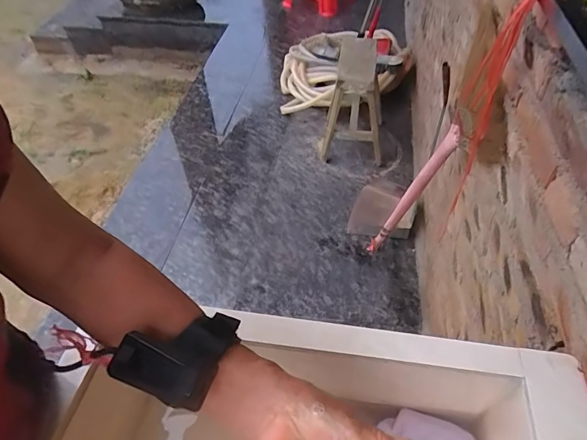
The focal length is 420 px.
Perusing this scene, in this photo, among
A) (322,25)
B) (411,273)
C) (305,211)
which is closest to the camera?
(411,273)

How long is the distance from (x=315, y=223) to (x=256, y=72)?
0.83 meters

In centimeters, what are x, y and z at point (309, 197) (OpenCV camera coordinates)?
(5.9, -7.9, 145.5)

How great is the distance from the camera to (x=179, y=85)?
82.02 inches

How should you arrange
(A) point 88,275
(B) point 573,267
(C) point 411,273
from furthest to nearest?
(C) point 411,273 > (B) point 573,267 > (A) point 88,275

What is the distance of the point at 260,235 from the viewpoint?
139.2 cm

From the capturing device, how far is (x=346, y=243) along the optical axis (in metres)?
1.34

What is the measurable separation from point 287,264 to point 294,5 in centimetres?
128.3

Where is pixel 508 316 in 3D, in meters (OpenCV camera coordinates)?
(0.349, 0.156, 0.654)

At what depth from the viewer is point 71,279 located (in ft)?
1.08

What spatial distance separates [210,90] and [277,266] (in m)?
1.01

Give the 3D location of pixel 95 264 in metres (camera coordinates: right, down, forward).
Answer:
(-0.151, 0.034, 0.339)

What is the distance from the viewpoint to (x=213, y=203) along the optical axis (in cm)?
149.6

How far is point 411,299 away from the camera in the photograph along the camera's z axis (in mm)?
1240

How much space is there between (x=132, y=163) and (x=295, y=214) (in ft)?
3.22

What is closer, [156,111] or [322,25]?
[322,25]

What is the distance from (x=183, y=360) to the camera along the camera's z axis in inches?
11.43

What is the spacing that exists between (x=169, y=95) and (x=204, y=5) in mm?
726

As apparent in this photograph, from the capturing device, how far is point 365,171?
4.742ft

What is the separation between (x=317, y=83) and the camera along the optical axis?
4.983 feet

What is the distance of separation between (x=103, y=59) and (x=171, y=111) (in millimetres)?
589

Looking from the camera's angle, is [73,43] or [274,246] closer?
[274,246]

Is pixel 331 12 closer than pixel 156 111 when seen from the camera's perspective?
Yes
